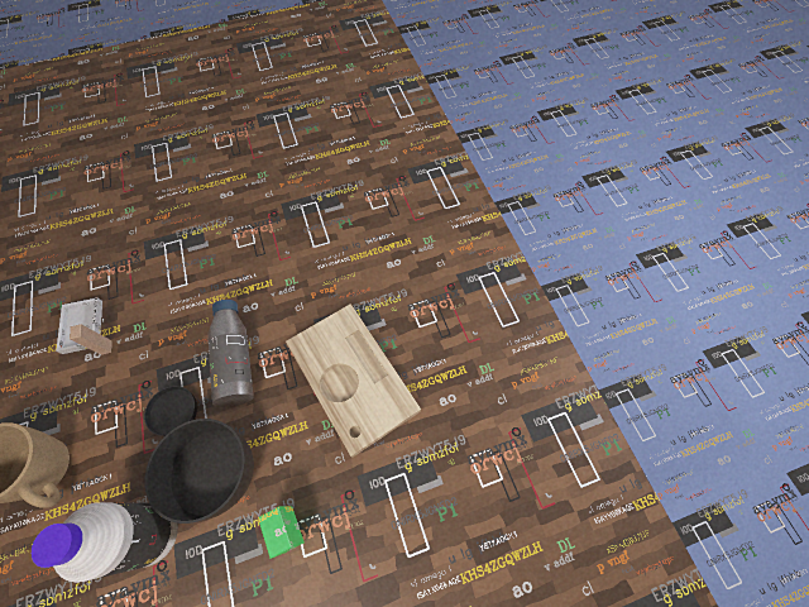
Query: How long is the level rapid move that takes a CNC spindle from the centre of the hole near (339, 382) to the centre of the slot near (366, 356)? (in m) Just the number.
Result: 0.05
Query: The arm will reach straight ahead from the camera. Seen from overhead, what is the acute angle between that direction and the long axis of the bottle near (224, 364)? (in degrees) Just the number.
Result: 13
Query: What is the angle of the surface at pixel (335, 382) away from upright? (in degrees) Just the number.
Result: 90
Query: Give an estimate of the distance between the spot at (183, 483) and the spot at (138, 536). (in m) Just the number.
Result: 0.08
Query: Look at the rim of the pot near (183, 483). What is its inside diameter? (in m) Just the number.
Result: 0.10
